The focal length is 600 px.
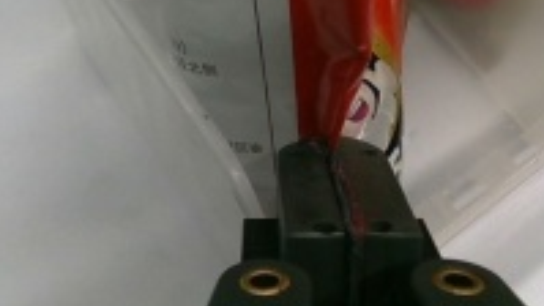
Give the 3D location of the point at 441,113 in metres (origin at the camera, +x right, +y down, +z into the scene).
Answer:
(0.058, -0.013, 0.202)

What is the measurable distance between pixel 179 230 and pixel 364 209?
101 mm

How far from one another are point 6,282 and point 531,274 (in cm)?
15.7

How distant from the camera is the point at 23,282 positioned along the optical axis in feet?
0.549

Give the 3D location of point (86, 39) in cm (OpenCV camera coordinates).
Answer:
(-5.9, -3.6, 18.7)

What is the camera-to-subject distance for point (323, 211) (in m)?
0.087

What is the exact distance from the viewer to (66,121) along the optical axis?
0.620 feet

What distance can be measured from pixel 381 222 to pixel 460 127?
0.127 m

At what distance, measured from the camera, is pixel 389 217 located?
85 mm

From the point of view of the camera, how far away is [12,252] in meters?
0.171

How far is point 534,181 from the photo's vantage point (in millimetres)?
198

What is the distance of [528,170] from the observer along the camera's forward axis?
0.649 ft

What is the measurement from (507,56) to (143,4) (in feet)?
0.406

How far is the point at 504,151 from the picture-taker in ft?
0.654

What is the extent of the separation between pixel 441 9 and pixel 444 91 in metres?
0.029

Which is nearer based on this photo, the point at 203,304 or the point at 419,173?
the point at 203,304

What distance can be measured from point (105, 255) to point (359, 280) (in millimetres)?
111

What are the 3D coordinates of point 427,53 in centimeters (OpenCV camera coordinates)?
(5.5, -3.5, 21.2)

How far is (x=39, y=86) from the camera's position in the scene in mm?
193
